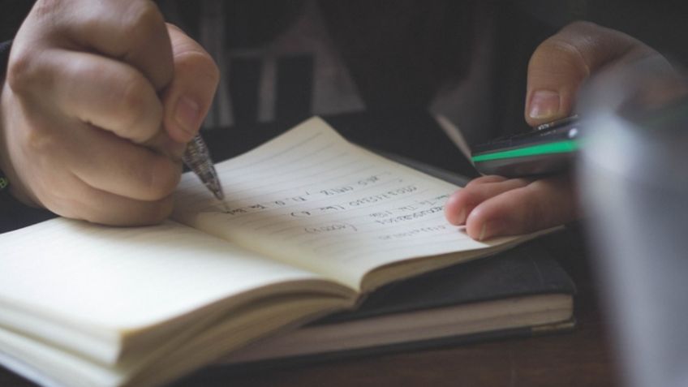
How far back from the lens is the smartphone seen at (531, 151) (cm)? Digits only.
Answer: 53.2
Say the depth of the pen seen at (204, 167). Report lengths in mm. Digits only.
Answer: 569
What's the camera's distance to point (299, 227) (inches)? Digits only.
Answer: 21.1
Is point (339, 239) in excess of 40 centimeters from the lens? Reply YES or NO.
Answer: YES
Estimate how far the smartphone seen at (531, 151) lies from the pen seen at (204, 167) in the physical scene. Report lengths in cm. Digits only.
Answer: 15.5
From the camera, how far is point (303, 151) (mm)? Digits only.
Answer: 629
